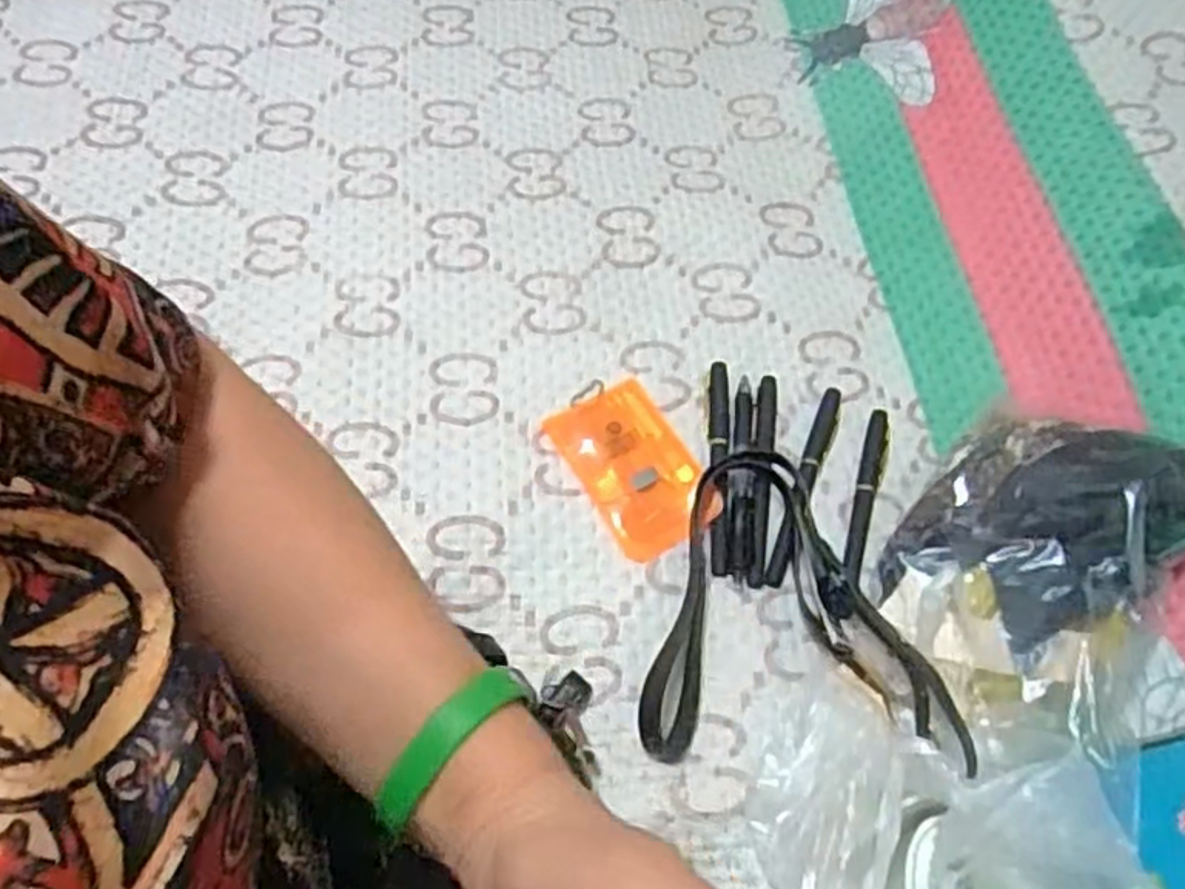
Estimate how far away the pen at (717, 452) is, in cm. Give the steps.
Edges: (718, 361), (717, 576)
Actual size across the line of sight ≈ 13.6 cm
Size in pixels = √((718 - 717)² + (576 - 361)²) = 215 px
Focal length ≈ 910 px
Distance from the camera = focal length · actual size / size in pixels = 910 · 13.6 / 215 = 57.6 cm
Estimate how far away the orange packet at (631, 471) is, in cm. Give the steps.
Edges: (582, 397), (685, 542)
Actual size across the line of sight ≈ 11.1 cm
Size in pixels = √((685 - 582)² + (542 - 397)²) = 178 px
Distance from the camera = focal length · actual size / size in pixels = 910 · 11.1 / 178 = 56.7 cm
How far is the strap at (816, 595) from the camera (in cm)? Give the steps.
Edges: (637, 728), (969, 728)
Actual size across the line of sight ≈ 18.8 cm
Size in pixels = 969 - 637 = 332 px
Distance from the camera = focal length · actual size / size in pixels = 910 · 18.8 / 332 = 51.5 cm
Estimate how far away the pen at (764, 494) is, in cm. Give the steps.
Edges: (769, 375), (754, 588)
Actual size across the line of sight ≈ 13.4 cm
Size in pixels = √((769 - 754)² + (588 - 375)²) = 214 px
Distance from the camera = focal length · actual size / size in pixels = 910 · 13.4 / 214 = 57.0 cm
